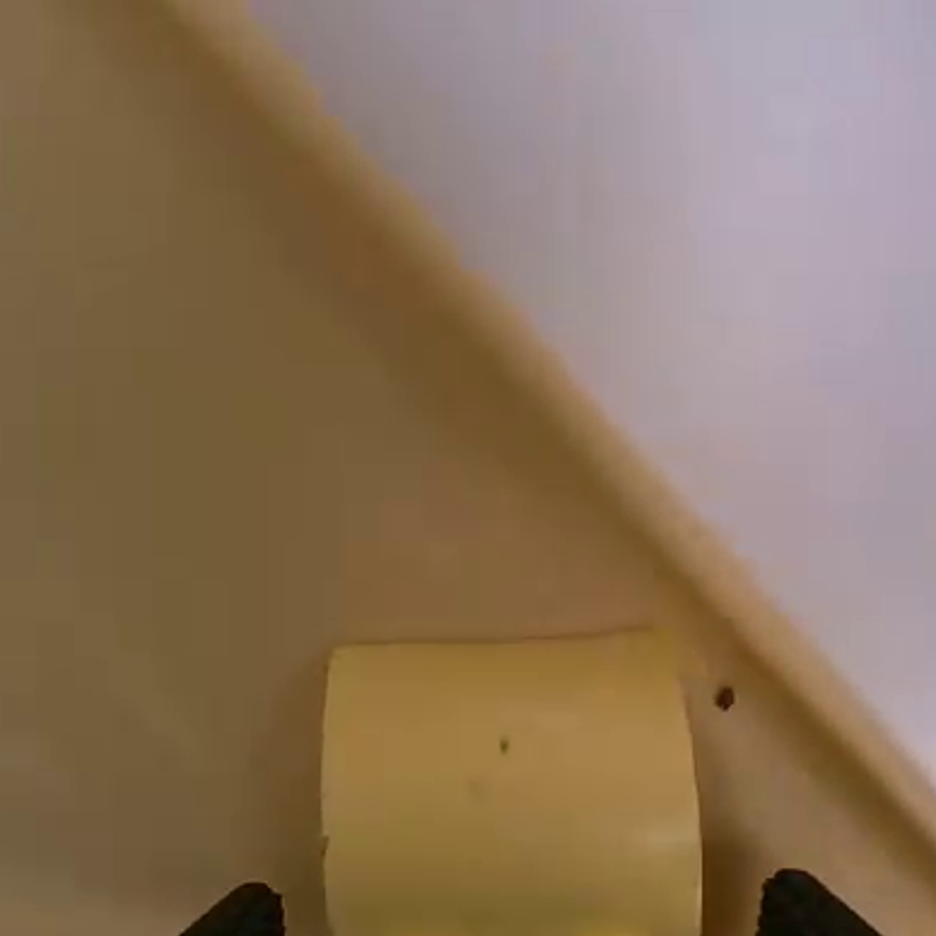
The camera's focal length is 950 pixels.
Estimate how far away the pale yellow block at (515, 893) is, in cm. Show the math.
True size ≈ 3.2 cm
Opposite edges: (324, 893), (700, 893)
Size in the image = 700 - 324 = 376 px
Distance = focal length × true size / size in the image = 950 × 3.2 / 376 = 8.1 cm
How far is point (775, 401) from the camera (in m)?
0.090
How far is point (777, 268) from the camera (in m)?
0.085
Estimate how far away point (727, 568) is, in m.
0.095
